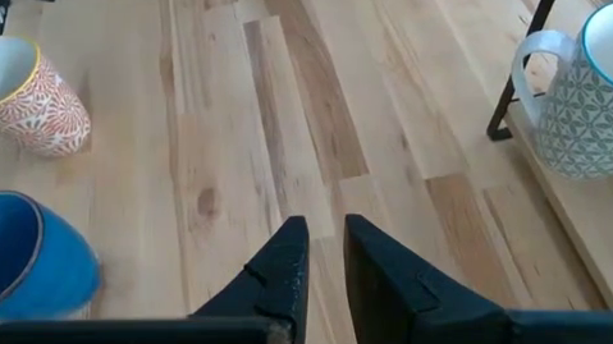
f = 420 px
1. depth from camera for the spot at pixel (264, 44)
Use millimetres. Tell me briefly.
Depth: 469 mm.
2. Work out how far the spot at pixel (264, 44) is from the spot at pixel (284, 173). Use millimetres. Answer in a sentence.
That's roughly 169 mm.
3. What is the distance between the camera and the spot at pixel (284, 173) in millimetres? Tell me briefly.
Approximately 392 mm.
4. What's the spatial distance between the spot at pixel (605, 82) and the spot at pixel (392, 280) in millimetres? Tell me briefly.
Close to 232 mm.
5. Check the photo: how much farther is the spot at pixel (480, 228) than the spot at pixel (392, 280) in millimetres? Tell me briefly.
Just about 282 mm.
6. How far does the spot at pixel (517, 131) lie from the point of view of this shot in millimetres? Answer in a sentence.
I'd estimate 344 mm.
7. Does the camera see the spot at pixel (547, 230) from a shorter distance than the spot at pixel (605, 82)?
Nope
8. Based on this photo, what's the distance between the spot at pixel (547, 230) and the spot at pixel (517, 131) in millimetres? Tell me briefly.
85 mm or so.
